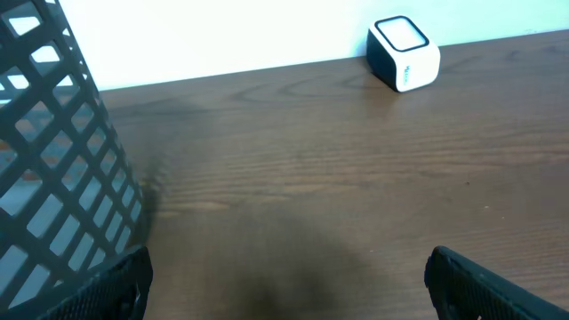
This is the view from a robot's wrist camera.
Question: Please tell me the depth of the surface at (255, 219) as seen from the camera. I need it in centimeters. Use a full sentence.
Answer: In camera coordinates, the surface at (255, 219) has a depth of 33.2 centimeters.

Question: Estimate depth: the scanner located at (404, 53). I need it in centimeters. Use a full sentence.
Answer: The distance between the lens and the scanner located at (404, 53) is 45.0 centimeters.

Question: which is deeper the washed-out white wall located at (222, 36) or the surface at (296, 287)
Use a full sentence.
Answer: Of the two, the washed-out white wall located at (222, 36) and the surface at (296, 287), the farther is the washed-out white wall located at (222, 36).

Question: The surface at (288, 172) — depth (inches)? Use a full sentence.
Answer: The z-distance from the camera to the surface at (288, 172) is 15.0 inches.

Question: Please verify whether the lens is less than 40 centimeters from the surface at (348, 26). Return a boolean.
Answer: false

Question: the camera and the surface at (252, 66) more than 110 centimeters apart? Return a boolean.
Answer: false

